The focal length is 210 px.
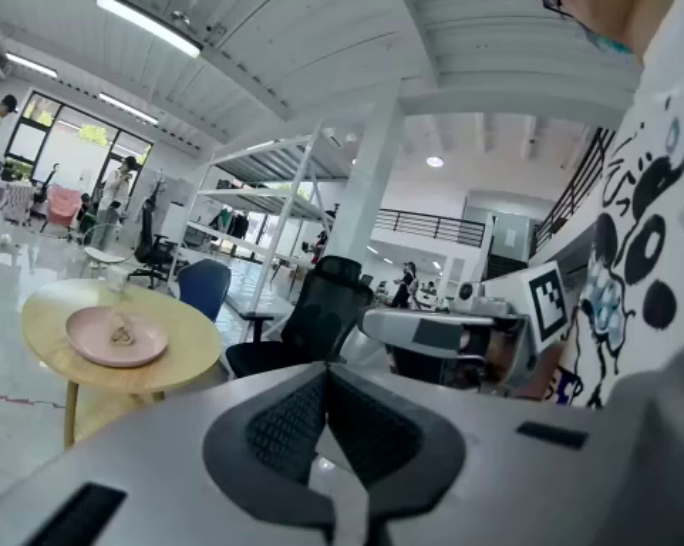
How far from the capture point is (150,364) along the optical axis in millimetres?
373

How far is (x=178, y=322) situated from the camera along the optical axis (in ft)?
1.966

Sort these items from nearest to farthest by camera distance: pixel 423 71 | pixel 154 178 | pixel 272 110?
1. pixel 423 71
2. pixel 272 110
3. pixel 154 178

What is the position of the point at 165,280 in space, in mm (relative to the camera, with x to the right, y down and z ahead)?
(-2663, 158, 2668)

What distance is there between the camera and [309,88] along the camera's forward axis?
6.845ft

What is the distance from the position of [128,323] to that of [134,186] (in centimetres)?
562.7

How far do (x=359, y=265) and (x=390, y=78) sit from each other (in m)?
1.973

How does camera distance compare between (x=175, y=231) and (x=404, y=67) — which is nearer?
(x=404, y=67)

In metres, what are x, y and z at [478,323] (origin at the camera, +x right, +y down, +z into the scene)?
(0.103, 0.039, 0.149)

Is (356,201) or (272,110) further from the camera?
(272,110)

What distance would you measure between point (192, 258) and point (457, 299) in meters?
2.861

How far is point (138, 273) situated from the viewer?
238.9 cm

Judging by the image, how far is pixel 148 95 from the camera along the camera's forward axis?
7.058ft

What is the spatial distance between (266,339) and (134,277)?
254.9 centimetres

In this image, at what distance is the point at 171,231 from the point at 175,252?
2.845 m

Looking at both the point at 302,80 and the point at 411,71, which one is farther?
the point at 302,80

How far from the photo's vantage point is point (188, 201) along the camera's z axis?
4.567 m

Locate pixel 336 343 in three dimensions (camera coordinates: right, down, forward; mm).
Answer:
(-33, 453, 1352)

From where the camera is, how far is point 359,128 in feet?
7.839

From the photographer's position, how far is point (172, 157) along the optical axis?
13.133 ft

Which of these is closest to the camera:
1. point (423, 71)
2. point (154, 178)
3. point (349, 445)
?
point (349, 445)

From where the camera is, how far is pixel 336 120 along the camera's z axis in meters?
2.254

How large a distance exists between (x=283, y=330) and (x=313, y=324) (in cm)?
27.4
